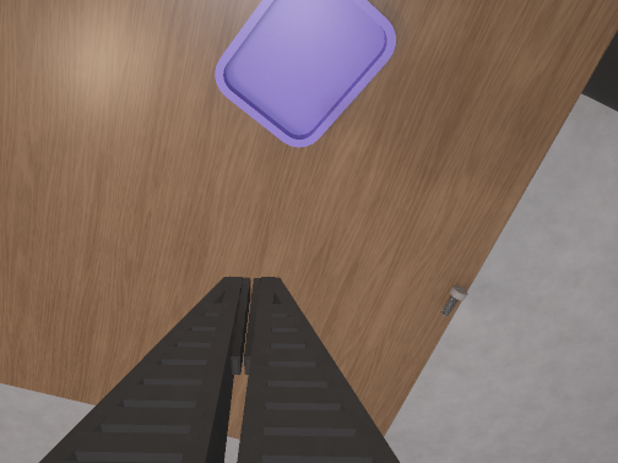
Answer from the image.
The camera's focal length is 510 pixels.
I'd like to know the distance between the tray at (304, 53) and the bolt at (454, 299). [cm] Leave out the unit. 26.3
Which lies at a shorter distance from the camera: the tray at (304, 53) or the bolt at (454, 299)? tray
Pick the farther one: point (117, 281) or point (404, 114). point (117, 281)
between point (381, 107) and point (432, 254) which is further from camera point (432, 254)
